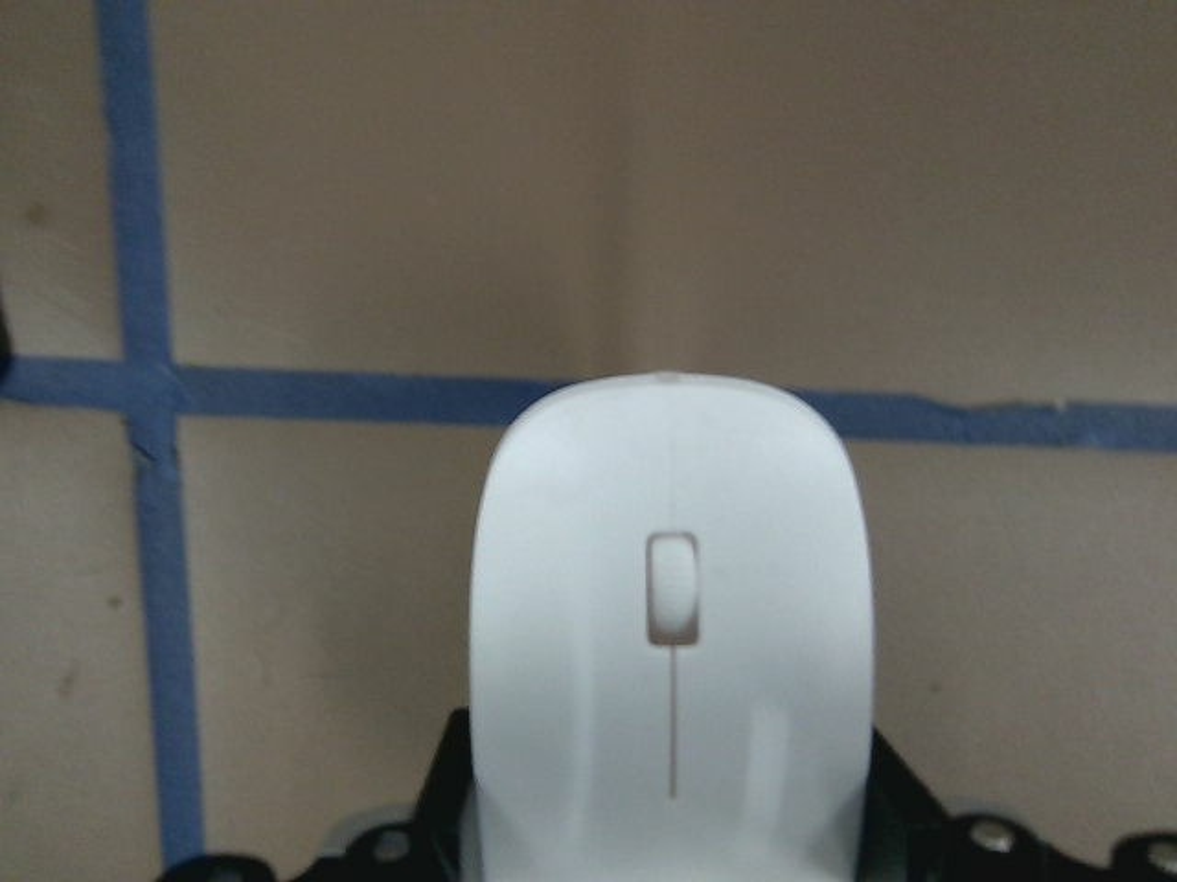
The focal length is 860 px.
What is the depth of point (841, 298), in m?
0.176
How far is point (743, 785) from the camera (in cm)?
12.6
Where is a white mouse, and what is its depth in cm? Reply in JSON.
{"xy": [672, 634], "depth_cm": 12.6}
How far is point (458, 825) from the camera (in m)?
0.119
